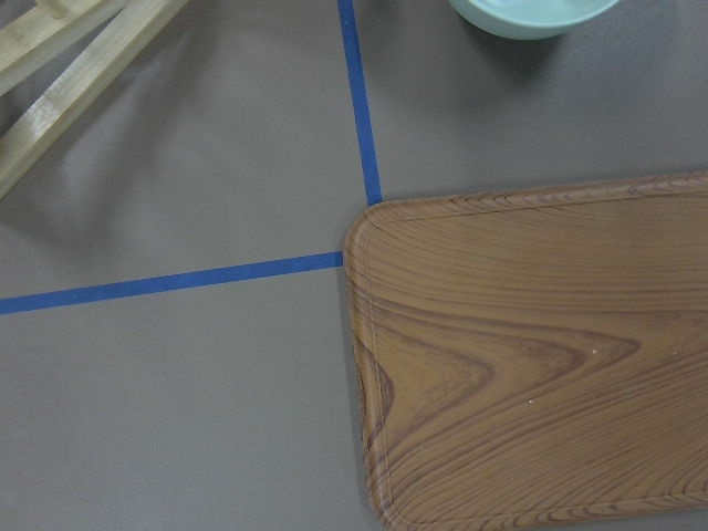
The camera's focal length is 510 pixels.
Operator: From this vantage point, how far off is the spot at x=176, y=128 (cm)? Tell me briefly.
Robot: The distance between the lens and the spot at x=176, y=128 is 34.2 centimetres.
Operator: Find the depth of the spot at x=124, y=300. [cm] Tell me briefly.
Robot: From the lens, the spot at x=124, y=300 is about 33.6 centimetres away.
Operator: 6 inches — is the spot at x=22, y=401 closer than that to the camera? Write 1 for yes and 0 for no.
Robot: 0
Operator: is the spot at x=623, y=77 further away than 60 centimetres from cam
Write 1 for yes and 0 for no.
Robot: 0
